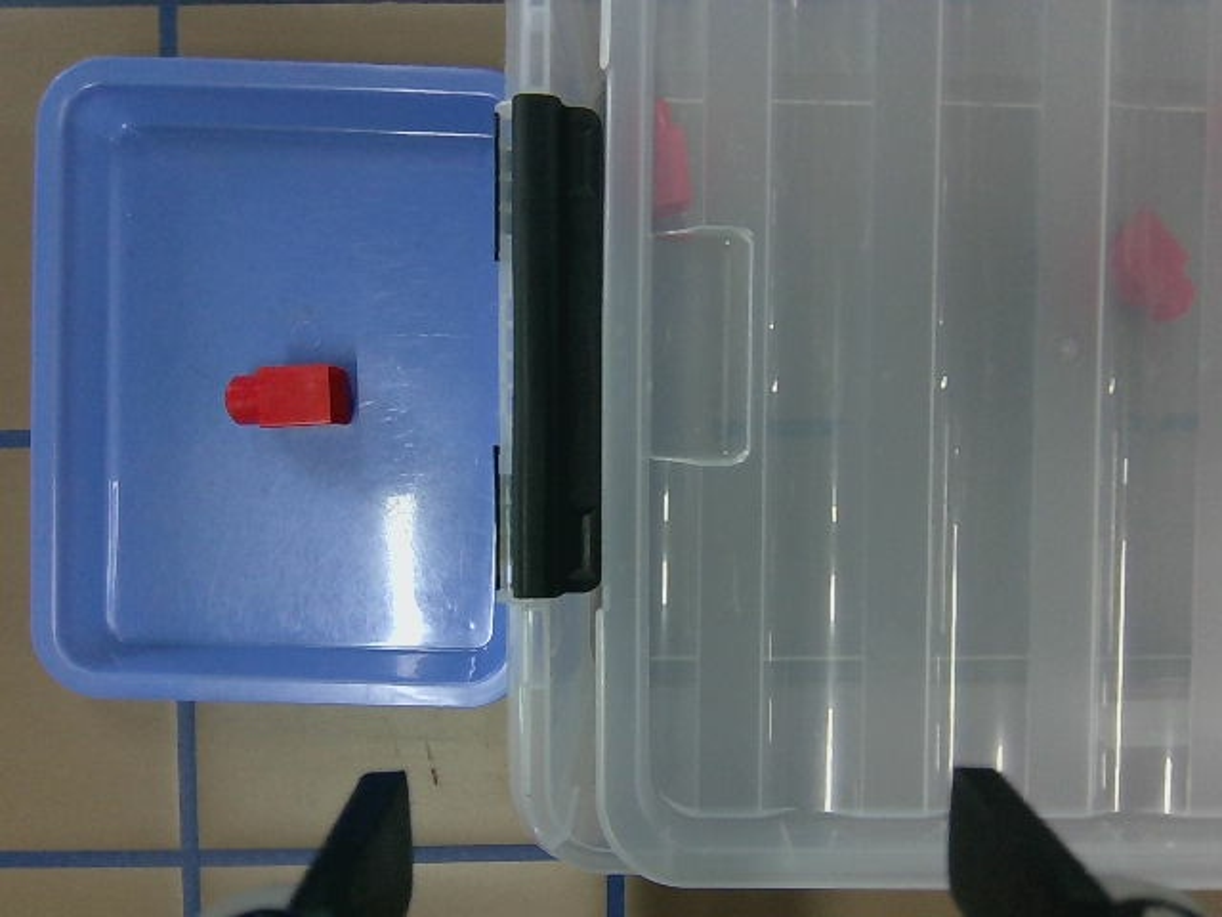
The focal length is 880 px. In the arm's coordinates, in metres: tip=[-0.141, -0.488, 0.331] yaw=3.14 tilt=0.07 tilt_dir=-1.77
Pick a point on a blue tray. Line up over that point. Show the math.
Blue tray: at (239, 218)
Spot straight below the gripper: (630, 546)
Error right in the picture ≈ -0.211 m
Error up in the picture ≈ 0.182 m
Picture right, in the arm's axes = (cos(yaw), sin(yaw)) = (cos(3.14), sin(3.14)) = (-1.000, 0.002)
Picture up, in the arm's axes = (-sin(yaw), cos(yaw)) = (-0.002, -1.000)
Move = error right × picture right + error up × picture up = -0.211 × (-1.000, 0.002) + 0.182 × (-0.002, -1.000) = (0.211, -0.182) m
Target = tip + move = (-0.141, -0.488) + (0.211, -0.182) = (0.070, -0.670) m
Length of the move = √(0.211² + (-0.182)²) = 0.279 m
Lined up already (within 0.02 m)? 0.279 ≥ 0.02, so no
